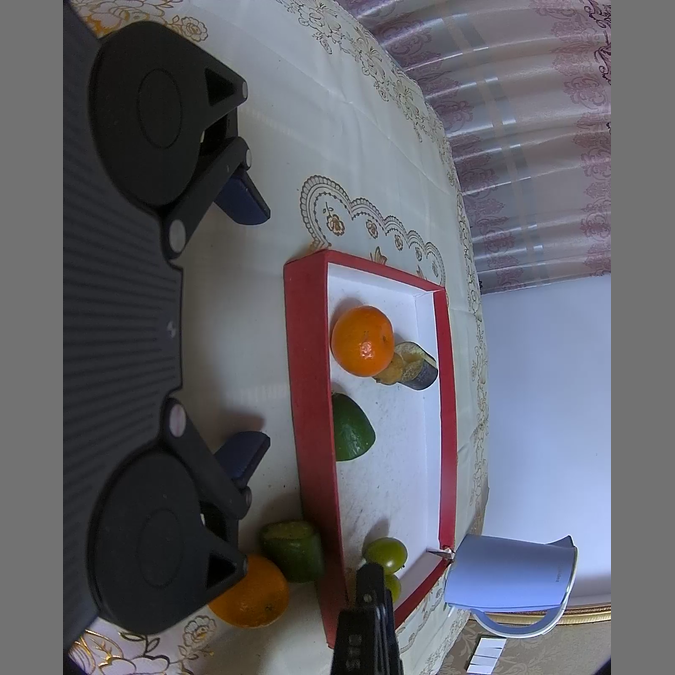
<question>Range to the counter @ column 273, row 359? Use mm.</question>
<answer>Close to 167 mm.</answer>
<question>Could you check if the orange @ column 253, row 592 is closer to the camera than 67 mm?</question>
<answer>no</answer>
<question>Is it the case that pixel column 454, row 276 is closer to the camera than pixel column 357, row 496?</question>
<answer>no</answer>
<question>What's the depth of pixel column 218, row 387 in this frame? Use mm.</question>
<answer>Around 138 mm.</answer>
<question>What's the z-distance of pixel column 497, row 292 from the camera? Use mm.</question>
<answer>Its depth is about 1214 mm.</answer>
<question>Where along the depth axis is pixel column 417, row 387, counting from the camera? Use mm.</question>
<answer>Somewhere near 254 mm.</answer>
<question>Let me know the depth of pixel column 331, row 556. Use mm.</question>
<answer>Roughly 149 mm.</answer>
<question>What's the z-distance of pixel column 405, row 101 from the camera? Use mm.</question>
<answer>Roughly 416 mm from the viewpoint.</answer>
